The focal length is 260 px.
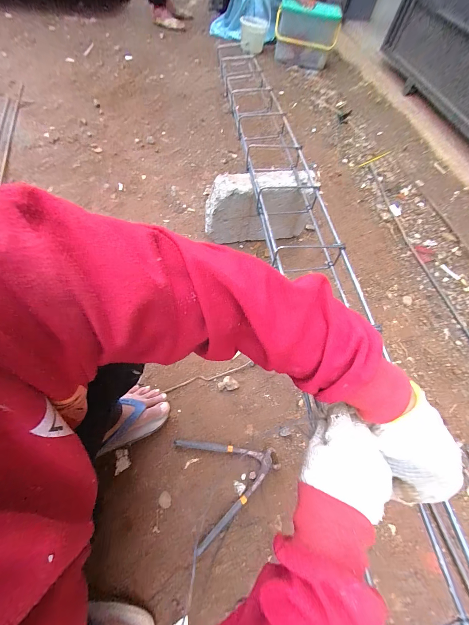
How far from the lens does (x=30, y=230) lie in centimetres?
12.1

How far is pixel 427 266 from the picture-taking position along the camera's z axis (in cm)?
85.8

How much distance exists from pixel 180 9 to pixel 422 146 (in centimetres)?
188.0

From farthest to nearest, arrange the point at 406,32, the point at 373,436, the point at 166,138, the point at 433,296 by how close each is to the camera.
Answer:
the point at 406,32, the point at 166,138, the point at 433,296, the point at 373,436

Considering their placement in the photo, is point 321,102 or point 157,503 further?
point 321,102

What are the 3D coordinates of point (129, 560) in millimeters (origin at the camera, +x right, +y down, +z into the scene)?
(-186, 440, 459)

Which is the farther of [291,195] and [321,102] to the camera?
[321,102]

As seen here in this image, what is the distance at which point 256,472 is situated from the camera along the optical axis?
21.22 inches

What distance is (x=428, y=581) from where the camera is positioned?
1.586ft

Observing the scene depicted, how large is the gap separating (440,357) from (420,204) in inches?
24.19

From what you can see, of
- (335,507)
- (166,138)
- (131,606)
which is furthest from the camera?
(166,138)

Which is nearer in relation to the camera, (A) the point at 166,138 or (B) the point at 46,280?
(B) the point at 46,280

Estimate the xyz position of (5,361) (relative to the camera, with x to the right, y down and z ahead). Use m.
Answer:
(-0.106, 0.023, 0.119)

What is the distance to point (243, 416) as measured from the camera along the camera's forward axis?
23.53 inches

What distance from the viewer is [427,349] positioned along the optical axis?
0.714 meters

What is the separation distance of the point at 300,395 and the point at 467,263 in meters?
0.760

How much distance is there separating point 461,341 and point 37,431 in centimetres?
95.1

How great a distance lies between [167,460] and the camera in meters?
0.541

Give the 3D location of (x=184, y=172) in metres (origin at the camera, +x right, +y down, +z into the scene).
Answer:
(-0.199, -0.556, 1.023)

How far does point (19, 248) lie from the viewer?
4.47 inches

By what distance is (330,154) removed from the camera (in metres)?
1.065

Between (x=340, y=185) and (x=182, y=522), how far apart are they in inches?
44.98

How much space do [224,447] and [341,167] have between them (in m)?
1.096
